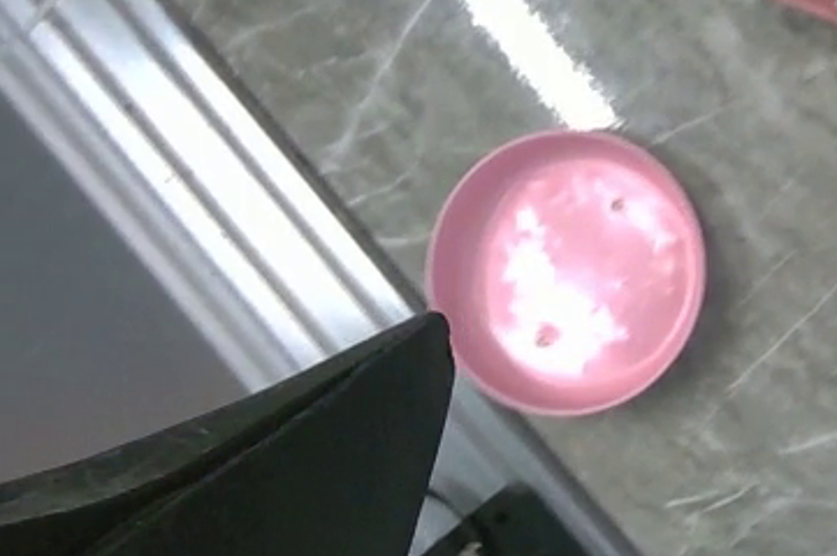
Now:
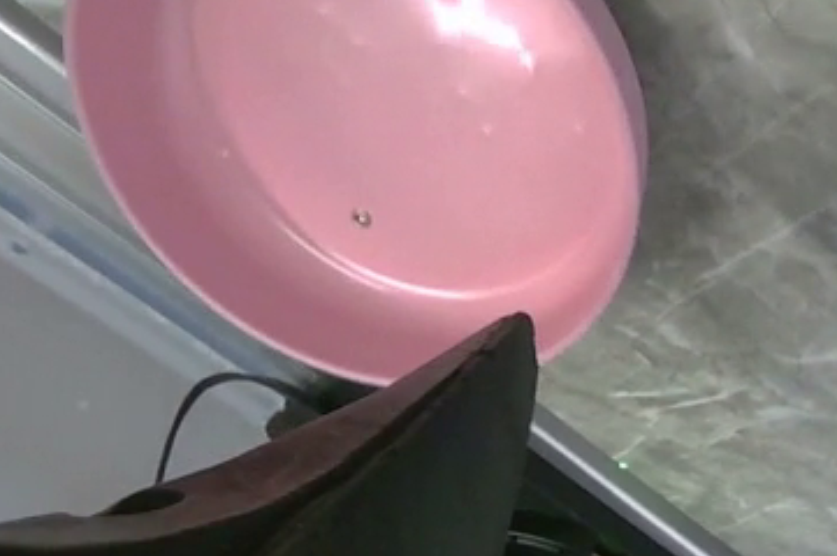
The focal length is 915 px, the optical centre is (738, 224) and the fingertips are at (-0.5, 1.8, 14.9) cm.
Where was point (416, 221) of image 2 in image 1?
[570, 342]
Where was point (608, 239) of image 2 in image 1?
[670, 342]
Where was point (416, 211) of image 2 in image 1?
[572, 336]
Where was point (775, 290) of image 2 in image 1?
[772, 392]
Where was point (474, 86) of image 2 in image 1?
[618, 259]
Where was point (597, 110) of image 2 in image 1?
[680, 269]
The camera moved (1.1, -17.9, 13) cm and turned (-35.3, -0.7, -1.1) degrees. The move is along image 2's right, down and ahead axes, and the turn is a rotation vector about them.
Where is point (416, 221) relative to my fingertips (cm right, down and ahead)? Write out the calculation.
In image 1: (570, 342)
Lens distortion: small
Corrected for the turn = (570, 342) rotated by (35.3, 0.7, 1.1) degrees = (565, -265)
Parallax in y = -265 − 221 = -486 px
Pixels from centre = -265 − 224 = -489 px
Depth = (focal length × move down − pixels from centre × move ahead) / parallax = (915 × (-17.9) − (-489) × 13) / (-486) = (-16378.5 − (-6357)) / (-486) = -10021.5 / (-486) = 20.6 cm
Right of the camera = (x − centre x) × depth / focal length = (416 − 738) × 20.6 / 915 = -7.2 cm
Down from the camera = (y − centre y) × depth / focal length = (221 − 224) × 20.6 / 915 = -0.1 cm
Offset = (right, down, depth) − fingertips = (-7.2, -0.1, 20.6) − (-0.5, 1.8, 14.9) = (-6.7, -1.9, 5.7) cm
Would the fingertips close on that exact spot? no
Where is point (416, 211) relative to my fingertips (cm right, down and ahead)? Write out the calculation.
In image 1: (572, 336)
Lens distortion: small
Corrected for the turn = (572, 336) rotated by (35.3, 0.7, 1.1) degrees = (567, -272)
Parallax in y = -272 − 211 = -483 px
Pixels from centre = -272 − 224 = -496 px
Depth = (focal length × move down − pixels from centre × move ahead) / parallax = (915 × (-17.9) − (-496) × 13) / (-483) = (-16378.5 − (-6448)) / (-483) = -9930.5 / (-483) = 20.6 cm
Right of the camera = (x − centre x) × depth / focal length = (416 − 738) × 20.6 / 915 = -7.2 cm
Down from the camera = (y − centre y) × depth / focal length = (211 − 224) × 20.6 / 915 = -0.3 cm
Offset = (right, down, depth) − fingertips = (-7.2, -0.3, 20.6) − (-0.5, 1.8, 14.9) = (-6.7, -2.1, 5.7) cm
Would the fingertips close on that exact spot? no
